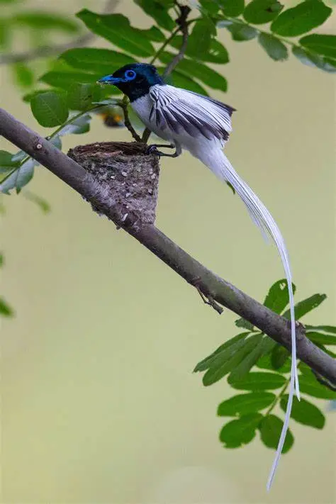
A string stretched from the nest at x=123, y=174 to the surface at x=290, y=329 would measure 0.213 m.
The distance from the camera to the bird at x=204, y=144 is 0.842 m.
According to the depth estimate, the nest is 0.898 m from the camera.
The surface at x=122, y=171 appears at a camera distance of 0.902 m.
